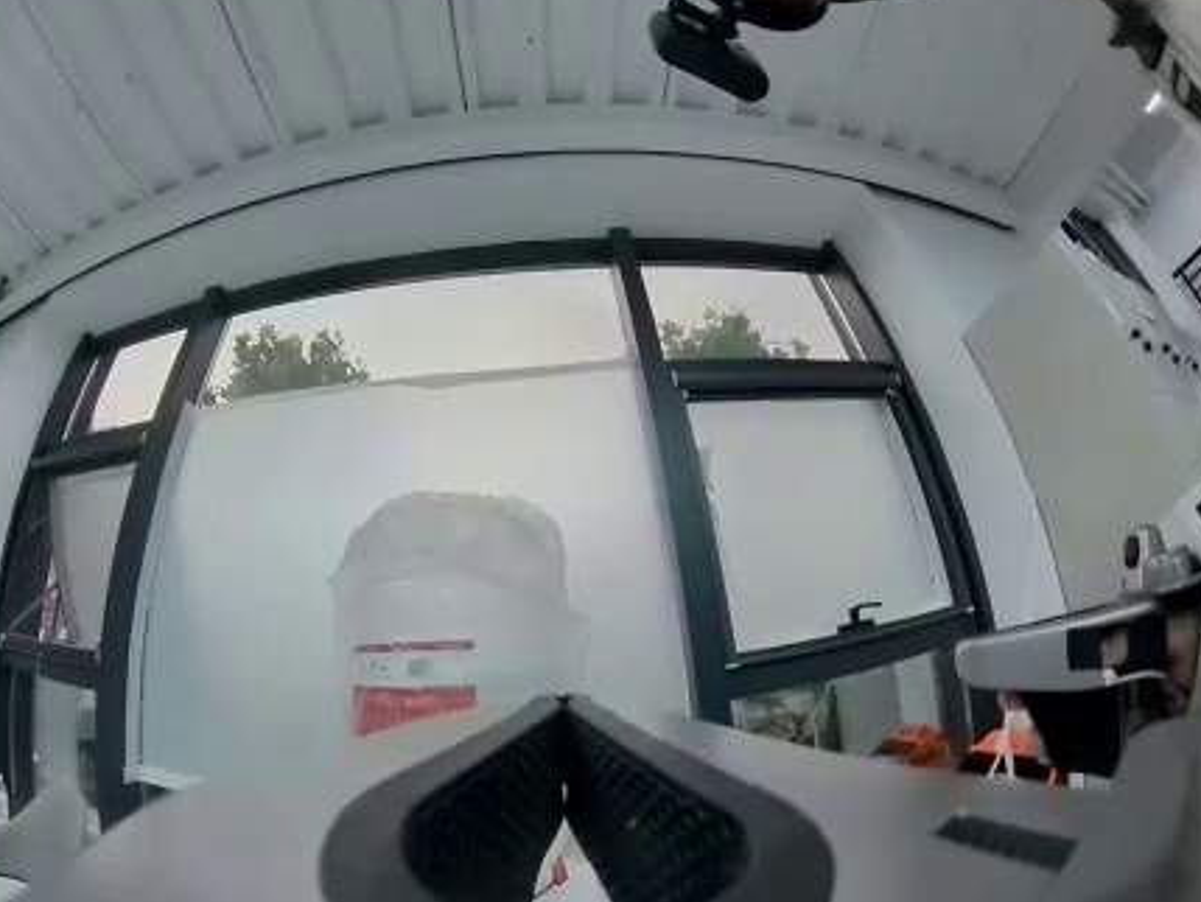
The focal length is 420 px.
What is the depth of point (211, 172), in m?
1.132
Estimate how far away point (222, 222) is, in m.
1.173
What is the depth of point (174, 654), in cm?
96.5
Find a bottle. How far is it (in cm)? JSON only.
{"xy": [457, 612], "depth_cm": 39.6}
